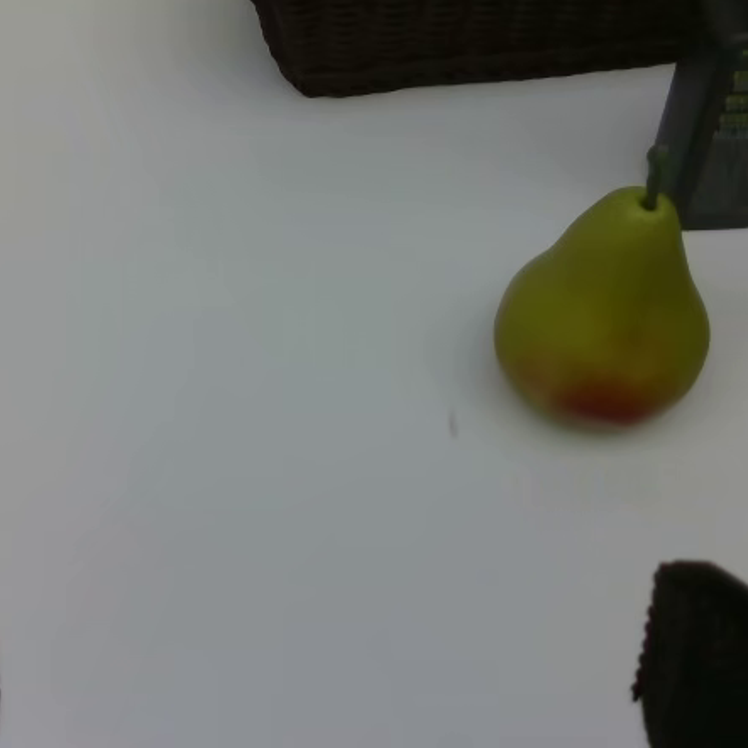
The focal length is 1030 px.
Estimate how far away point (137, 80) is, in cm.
49.9
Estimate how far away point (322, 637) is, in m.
0.326
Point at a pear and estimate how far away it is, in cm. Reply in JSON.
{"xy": [599, 334], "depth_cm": 33.0}
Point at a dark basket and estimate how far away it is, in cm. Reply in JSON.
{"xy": [363, 12], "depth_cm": 45.3}
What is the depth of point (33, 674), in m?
0.321
